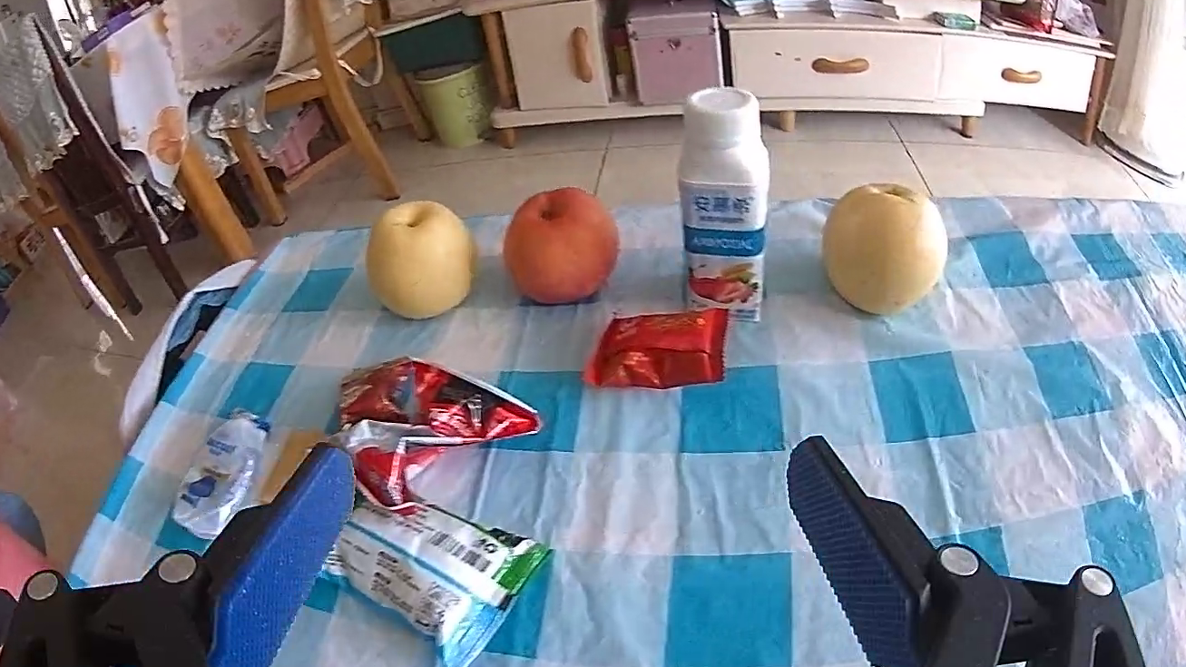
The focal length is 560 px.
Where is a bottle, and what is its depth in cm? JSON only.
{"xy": [722, 210], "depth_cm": 28.5}
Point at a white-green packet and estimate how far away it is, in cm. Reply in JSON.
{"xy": [436, 569], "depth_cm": 22.4}
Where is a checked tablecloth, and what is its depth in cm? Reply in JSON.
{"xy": [754, 646], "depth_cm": 19.5}
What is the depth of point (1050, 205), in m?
0.344
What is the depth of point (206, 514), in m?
0.268
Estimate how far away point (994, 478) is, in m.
0.216
